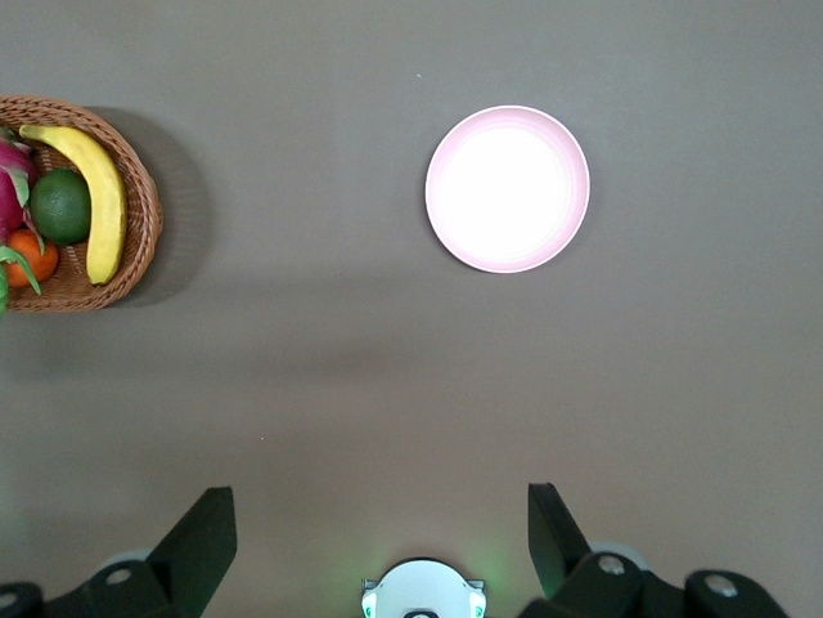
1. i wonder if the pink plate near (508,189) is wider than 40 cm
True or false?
false
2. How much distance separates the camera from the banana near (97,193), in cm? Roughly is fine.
57
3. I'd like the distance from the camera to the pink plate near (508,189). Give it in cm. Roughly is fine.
61
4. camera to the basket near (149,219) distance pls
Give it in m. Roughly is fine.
0.57
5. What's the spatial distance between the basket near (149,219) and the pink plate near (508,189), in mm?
426
